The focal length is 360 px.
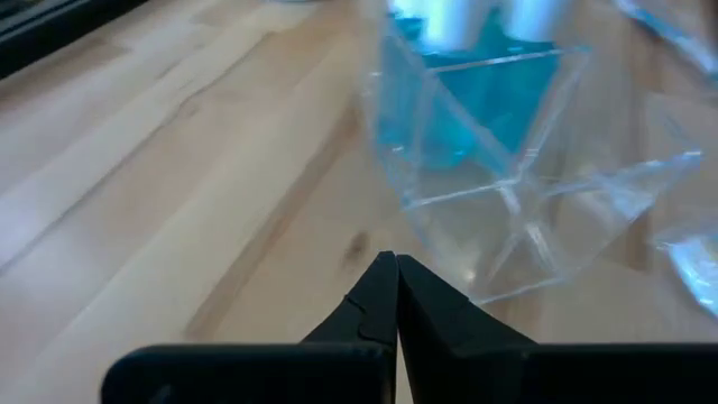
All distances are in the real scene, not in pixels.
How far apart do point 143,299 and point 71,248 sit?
5.9 centimetres

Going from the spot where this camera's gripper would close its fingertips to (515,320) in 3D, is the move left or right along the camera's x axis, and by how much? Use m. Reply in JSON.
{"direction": "right", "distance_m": 0.066}

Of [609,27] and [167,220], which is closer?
[167,220]

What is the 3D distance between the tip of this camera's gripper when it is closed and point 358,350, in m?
0.075

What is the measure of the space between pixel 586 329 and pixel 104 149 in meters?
0.302

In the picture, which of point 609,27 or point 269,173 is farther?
point 609,27

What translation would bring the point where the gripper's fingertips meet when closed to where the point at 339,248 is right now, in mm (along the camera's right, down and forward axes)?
(-23, 4, 90)

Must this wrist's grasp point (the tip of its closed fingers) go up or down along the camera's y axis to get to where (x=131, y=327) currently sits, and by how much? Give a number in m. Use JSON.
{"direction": "down", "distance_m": 0.039}

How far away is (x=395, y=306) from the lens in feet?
0.240

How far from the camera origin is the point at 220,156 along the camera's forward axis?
23.7cm

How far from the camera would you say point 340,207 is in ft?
0.708

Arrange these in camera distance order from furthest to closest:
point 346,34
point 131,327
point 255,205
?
point 346,34, point 255,205, point 131,327

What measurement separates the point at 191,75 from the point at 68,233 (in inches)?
5.59

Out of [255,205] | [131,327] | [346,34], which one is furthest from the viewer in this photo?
[346,34]

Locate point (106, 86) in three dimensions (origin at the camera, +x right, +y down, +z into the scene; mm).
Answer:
(-190, -89, 267)

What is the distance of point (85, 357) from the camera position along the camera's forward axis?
164 mm

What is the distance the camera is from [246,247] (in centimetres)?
20.1

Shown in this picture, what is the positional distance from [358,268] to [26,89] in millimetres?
280

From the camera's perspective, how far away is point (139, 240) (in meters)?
0.204

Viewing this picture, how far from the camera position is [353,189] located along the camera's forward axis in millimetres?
223

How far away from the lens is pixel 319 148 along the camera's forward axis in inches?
9.47

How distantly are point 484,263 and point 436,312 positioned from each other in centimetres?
13.6

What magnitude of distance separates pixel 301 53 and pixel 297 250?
0.587 ft

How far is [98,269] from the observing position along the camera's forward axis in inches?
7.56

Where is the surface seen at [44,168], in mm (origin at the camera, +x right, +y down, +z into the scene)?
(-201, -24, 227)

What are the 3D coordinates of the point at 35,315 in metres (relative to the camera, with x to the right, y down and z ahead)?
(-0.160, 0.054, 0.176)

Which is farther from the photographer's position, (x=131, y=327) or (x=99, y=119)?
(x=99, y=119)
